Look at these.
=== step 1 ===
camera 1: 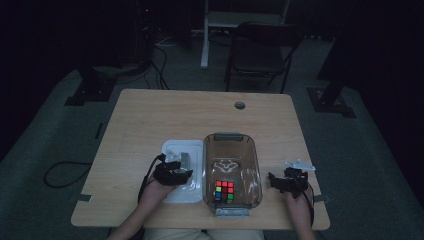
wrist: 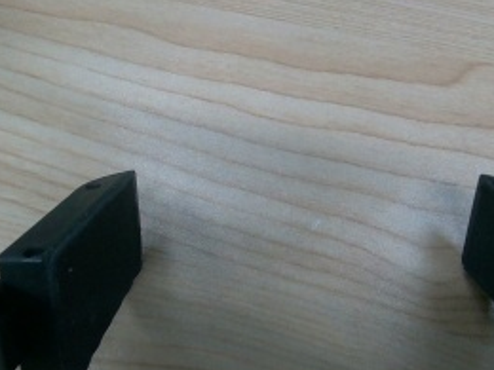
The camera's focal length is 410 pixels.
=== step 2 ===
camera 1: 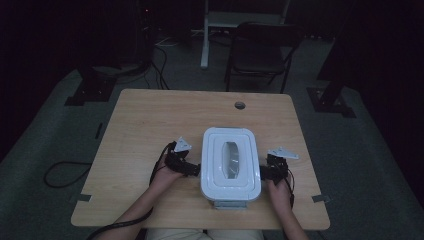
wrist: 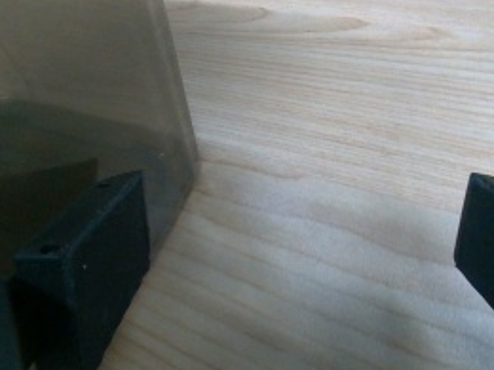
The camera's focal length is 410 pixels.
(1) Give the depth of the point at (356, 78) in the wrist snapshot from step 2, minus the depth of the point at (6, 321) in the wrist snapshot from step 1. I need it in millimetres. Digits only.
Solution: 112
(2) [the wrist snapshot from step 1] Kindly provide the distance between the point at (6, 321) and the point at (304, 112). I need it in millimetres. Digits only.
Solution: 89
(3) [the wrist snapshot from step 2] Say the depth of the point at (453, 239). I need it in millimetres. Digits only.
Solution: 128
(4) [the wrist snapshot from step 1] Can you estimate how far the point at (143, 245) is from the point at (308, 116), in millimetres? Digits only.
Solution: 59
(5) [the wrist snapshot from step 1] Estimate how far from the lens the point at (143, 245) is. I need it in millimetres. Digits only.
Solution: 105
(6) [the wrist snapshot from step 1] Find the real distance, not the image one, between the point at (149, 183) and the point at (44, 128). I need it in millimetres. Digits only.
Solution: 38
